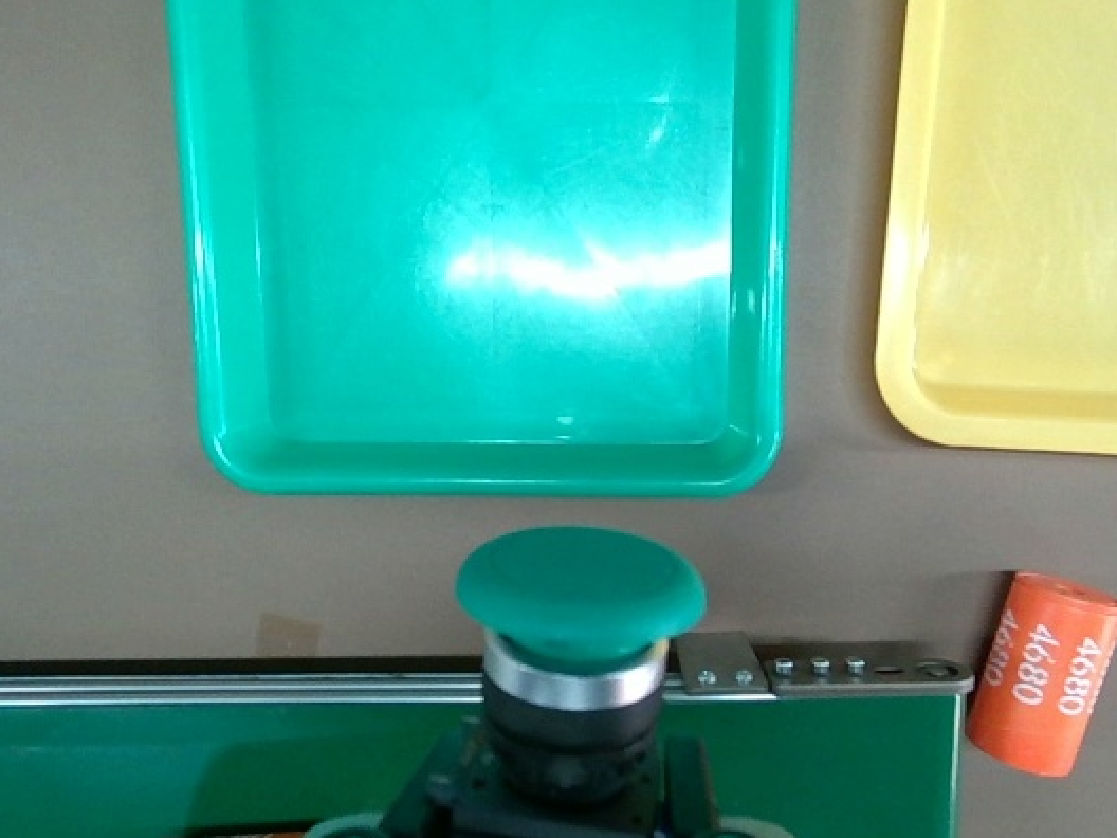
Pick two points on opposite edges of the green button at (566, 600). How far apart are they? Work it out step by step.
True size ~ 3.8 cm
Opposite edges: (460, 600), (705, 600)
Apparent size = 705 - 460 = 245 px
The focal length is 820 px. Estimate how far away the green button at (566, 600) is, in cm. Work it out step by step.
Distance = focal length * true size / apparent size = 820 * 3.8 / 245 = 12.7 cm
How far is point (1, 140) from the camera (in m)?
0.359
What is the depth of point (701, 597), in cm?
13.0
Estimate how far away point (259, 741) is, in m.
0.329
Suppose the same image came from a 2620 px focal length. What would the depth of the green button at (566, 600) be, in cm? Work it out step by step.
Distance = focal length * true size / apparent size = 2620 * 3.8 / 245 = 40.6 cm
